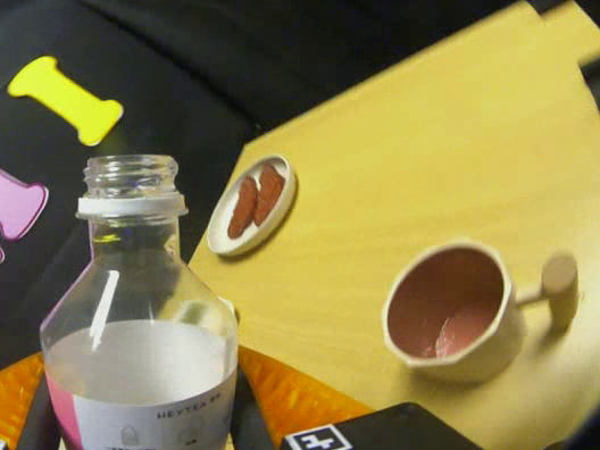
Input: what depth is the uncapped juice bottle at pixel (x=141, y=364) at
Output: 8.4cm
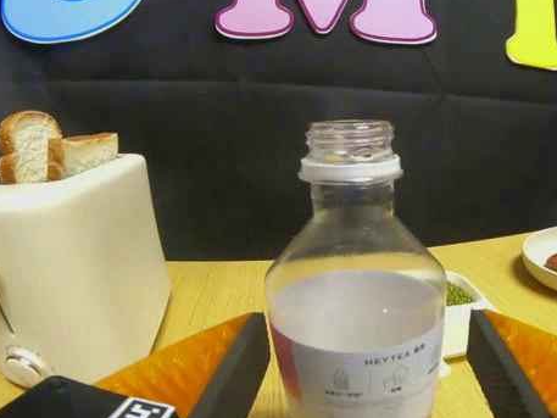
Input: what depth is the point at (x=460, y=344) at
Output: 27.3cm
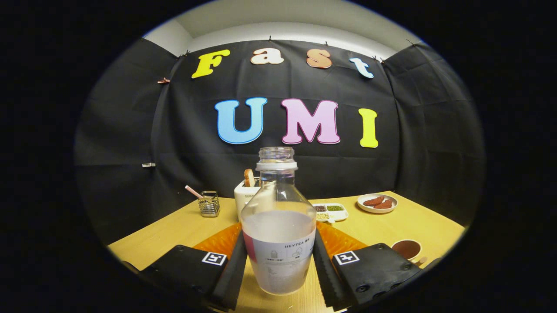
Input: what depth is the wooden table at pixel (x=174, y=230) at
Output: 33.8cm
